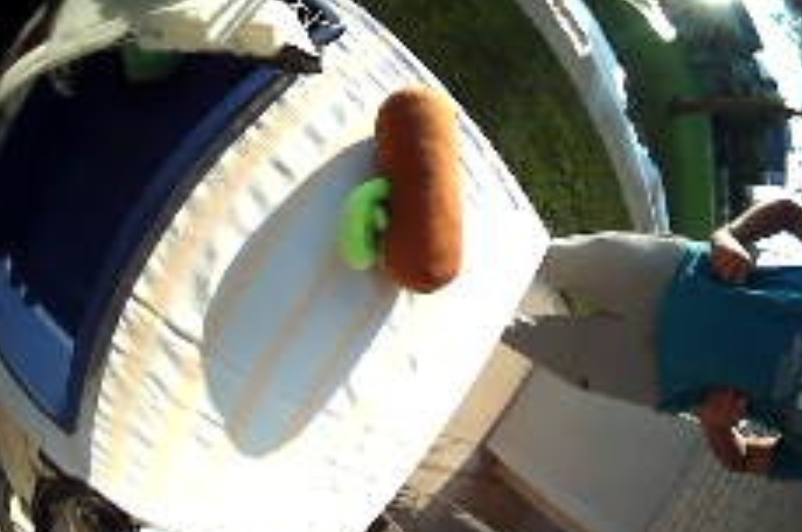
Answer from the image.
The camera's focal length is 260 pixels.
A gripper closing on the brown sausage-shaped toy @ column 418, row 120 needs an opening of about 6.0 centimetres.
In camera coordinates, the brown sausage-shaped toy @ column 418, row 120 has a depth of 20.2 centimetres.
